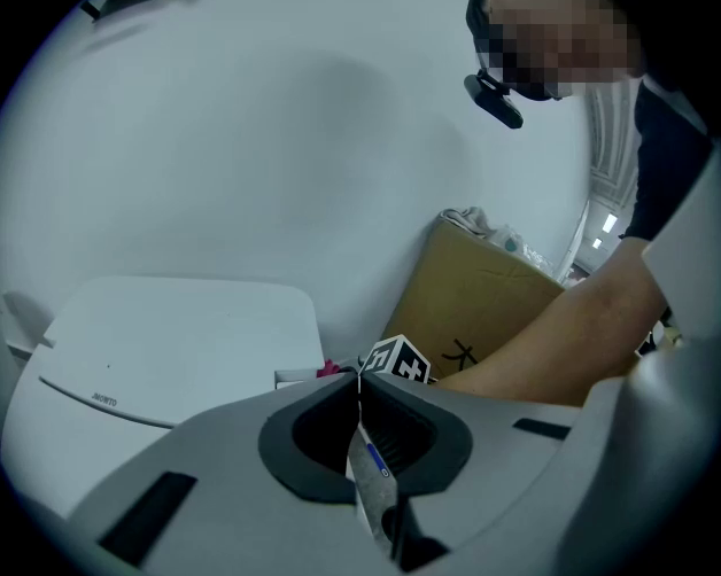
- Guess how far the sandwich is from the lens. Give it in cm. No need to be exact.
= Not in view.
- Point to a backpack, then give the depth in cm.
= Not visible.
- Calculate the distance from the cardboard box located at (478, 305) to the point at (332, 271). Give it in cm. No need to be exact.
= 32
